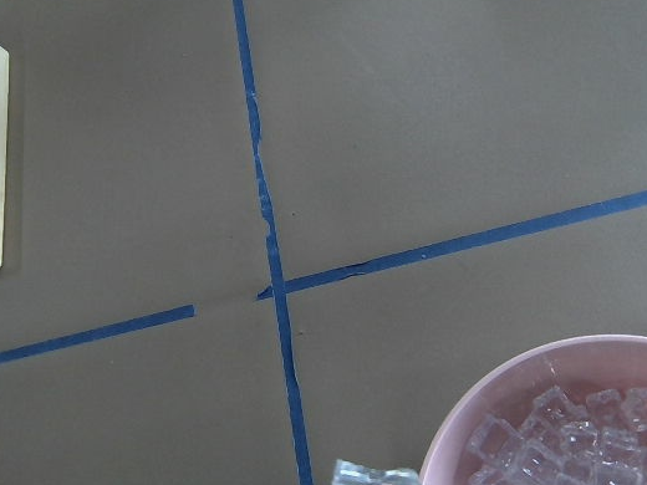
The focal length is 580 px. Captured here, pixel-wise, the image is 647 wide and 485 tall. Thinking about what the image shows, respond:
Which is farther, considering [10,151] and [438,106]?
[10,151]

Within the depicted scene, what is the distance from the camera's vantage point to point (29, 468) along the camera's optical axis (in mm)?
456

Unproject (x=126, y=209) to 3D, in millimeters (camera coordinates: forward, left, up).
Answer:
(507, 173, 29)

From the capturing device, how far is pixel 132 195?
509 mm

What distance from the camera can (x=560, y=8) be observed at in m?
0.458

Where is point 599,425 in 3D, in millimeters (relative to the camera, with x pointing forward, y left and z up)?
(330, -159, -106)

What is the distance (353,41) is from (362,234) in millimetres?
176

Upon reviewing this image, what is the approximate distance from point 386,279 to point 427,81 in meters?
0.167

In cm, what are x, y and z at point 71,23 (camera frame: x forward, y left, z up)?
(59.5, 26.0, 22.7)

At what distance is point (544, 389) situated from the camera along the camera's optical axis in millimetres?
339

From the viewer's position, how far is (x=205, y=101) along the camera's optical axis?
52.0 centimetres

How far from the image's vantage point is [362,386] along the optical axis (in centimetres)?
41.0

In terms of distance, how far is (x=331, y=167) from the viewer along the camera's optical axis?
0.468 metres

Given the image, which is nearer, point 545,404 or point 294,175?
point 545,404

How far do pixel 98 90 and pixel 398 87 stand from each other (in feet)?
0.957

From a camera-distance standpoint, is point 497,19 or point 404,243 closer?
point 404,243

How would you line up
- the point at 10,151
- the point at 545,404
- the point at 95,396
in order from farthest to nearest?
the point at 10,151, the point at 95,396, the point at 545,404

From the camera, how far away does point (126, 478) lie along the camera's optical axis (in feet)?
1.420

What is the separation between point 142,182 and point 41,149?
123mm

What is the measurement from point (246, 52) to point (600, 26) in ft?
0.965

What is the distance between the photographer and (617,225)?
1.306 feet

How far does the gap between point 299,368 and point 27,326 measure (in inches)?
9.78

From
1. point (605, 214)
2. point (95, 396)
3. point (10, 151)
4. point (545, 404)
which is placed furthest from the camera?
point (10, 151)
